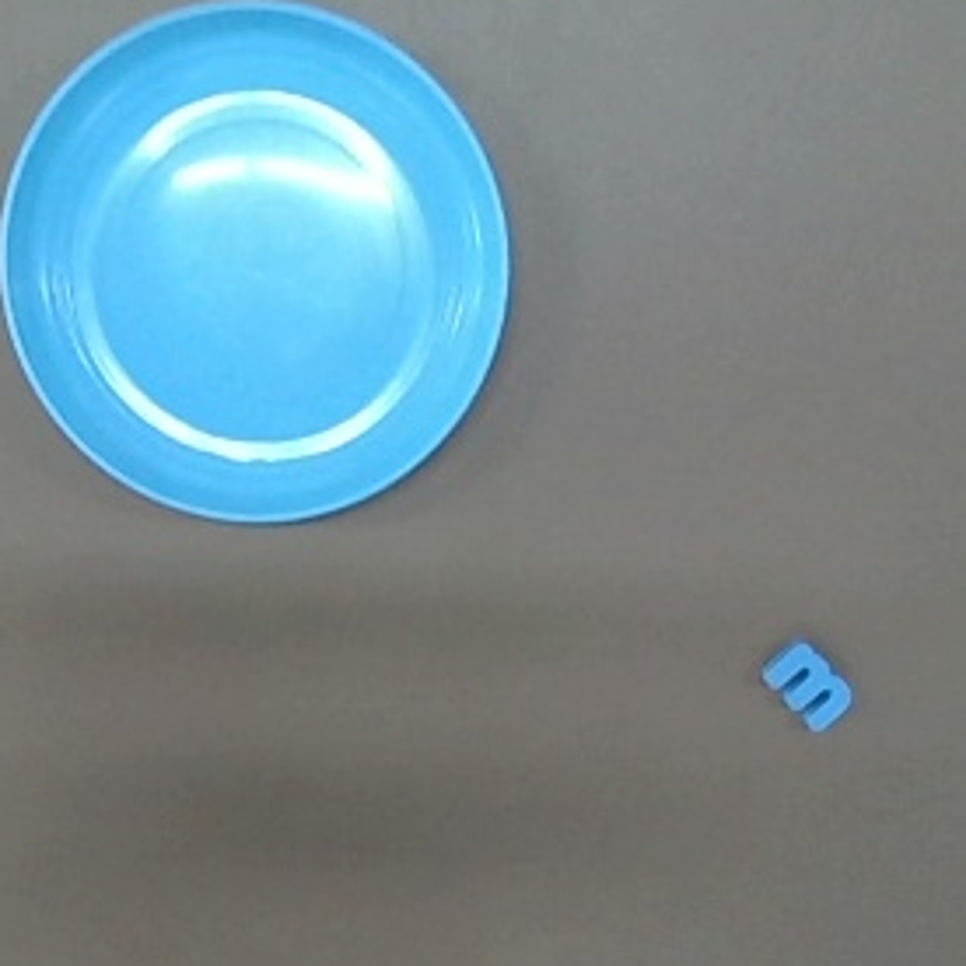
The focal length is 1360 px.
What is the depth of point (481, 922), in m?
0.60
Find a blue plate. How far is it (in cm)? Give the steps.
Pixel: (253, 229)
Opposite edges: (255, 1), (255, 519)
Apparent size = 519 - 1 = 518 px
Actual size: about 19.7 cm
Distance = focal length * actual size / apparent size = 1360 * 19.7 / 518 = 51.7 cm
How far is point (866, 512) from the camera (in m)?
0.56
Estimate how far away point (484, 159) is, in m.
0.51
